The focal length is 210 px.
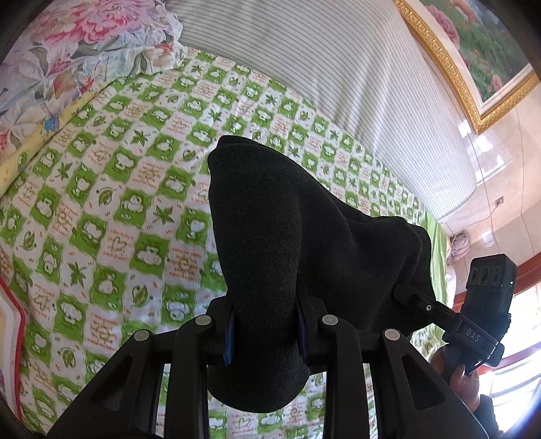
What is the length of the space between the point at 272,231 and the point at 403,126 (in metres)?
0.571

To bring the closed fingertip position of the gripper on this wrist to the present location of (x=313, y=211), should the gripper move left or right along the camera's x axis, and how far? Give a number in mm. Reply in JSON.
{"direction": "right", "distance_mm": 33}

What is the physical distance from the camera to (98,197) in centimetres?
19.0

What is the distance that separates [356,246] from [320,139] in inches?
13.51

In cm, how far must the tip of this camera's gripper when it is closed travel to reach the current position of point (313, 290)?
3.5

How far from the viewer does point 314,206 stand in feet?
0.462

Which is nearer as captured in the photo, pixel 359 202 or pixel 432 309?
pixel 432 309

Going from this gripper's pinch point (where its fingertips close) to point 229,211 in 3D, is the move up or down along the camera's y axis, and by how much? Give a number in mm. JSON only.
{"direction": "up", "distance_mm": 43}

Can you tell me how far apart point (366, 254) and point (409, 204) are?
58.1 centimetres

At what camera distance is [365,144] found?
507mm

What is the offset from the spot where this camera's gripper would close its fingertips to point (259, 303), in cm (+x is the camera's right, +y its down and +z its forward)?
(-0.3, 0.1, -3.9)

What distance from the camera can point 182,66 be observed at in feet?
0.969

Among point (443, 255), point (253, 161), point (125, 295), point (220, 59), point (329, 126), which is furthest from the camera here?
point (443, 255)

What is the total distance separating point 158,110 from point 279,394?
0.374m

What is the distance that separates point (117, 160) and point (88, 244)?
0.376ft

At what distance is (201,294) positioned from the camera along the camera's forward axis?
0.224 meters

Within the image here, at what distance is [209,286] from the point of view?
23.3 cm

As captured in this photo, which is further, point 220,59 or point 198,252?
point 220,59

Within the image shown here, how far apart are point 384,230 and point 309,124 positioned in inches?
13.06

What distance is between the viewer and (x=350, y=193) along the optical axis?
17.50 inches

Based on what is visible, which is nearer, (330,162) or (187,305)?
(187,305)

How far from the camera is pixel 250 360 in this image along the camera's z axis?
85 mm

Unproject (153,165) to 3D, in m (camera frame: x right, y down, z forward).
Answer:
(-0.150, -0.082, 0.241)

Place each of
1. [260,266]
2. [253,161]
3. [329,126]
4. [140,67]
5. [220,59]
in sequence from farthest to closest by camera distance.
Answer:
[329,126] > [220,59] > [140,67] > [253,161] > [260,266]

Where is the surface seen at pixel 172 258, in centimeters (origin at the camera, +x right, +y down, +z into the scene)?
(-10.8, 3.7, 22.2)

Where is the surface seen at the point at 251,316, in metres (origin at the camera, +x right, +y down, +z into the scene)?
(-0.007, 0.042, 0.090)

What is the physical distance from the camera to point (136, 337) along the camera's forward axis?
62 mm
